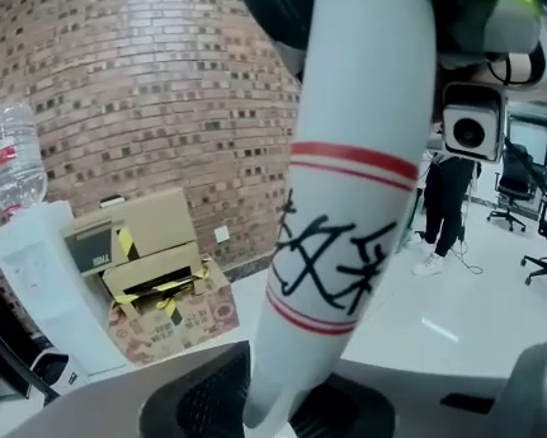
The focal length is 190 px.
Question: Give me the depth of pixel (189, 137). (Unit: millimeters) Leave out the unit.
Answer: 969

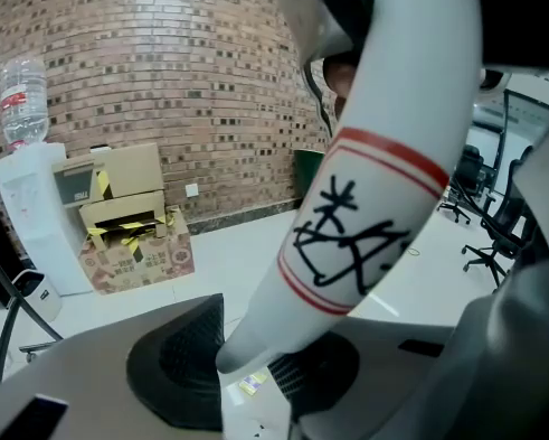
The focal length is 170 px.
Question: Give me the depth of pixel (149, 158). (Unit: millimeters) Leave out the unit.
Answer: 590

